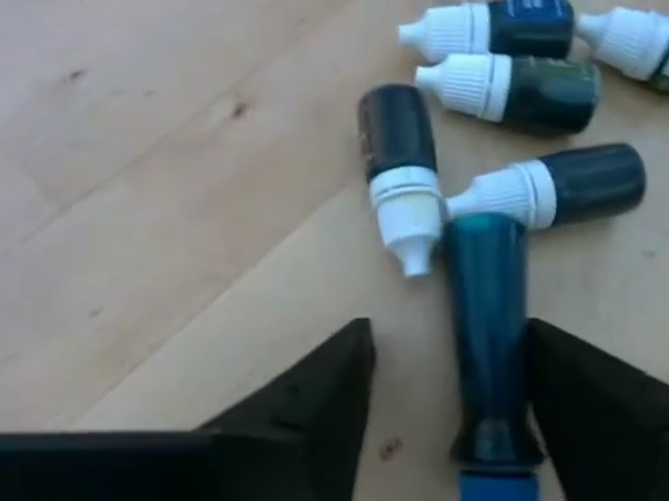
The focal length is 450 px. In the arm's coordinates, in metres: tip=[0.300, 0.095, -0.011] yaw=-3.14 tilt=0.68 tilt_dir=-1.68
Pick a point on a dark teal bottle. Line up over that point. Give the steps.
Dark teal bottle: pixel (491, 334)
Spot straight below the gripper: (445, 333)
Gap right in the image ≈ 0.008 m
Gap up in the image ≈ -0.002 m
Image right, in the arm's axes = (cos(yaw), sin(yaw)) = (cos(-3.14), sin(-3.14)) = (-1.000, -0.002)
Image up, in the arm's axes = (-sin(yaw), cos(yaw)) = (0.002, -1.000)
Move = gap right · image right + gap up · image up = 0.008 · (-1.000, -0.002) + (-0.002) · (0.002, -1.000) = (-0.008, 0.002) m
Goal = tip + move = (0.300, 0.095) + (-0.008, 0.002) = (0.292, 0.097) m
Length of the move = √((-0.008)² + 0.002²) = 0.008 m
Lined up before moving (within 0.02 m)? 0.008 < 0.02, so yes
